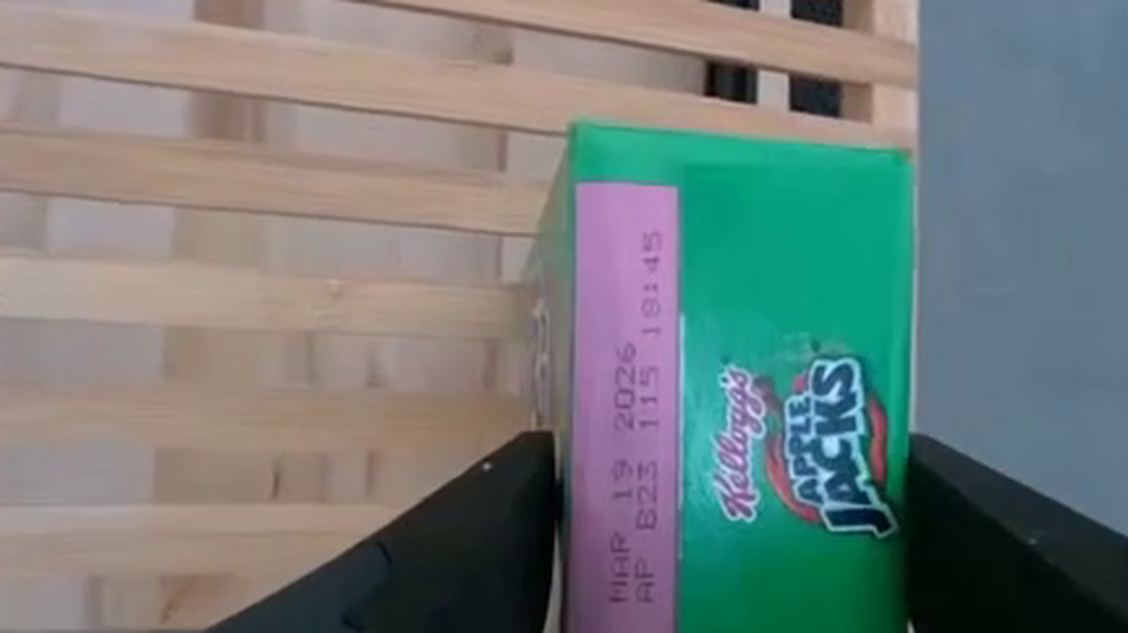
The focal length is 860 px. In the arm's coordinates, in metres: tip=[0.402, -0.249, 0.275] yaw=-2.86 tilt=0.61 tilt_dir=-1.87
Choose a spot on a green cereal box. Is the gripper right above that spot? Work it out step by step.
Green cereal box: pixel (731, 440)
Where the gripper would land: (728, 471)
Gap right in the image ≈ -0.007 m
Gap up in the image ≈ 0.003 m
Image right, in the arm's axes = (cos(yaw), sin(yaw)) = (cos(-2.86), sin(-2.86)) = (-0.961, -0.278)
Image up, in the arm's axes = (-sin(yaw), cos(yaw)) = (0.278, -0.961)
Move = gap right × image right + gap up × image up = -0.007 × (-0.961, -0.278) + 0.003 × (0.278, -0.961) = (0.008, -0.001) m
Target = tip + move = (0.402, -0.249) + (0.008, -0.001) = (0.410, -0.250) m
Length of the move = √(0.008² + (-0.001)²) = 0.008 m
Lined up (within 0.02 m)? 0.008 < 0.02, so yes
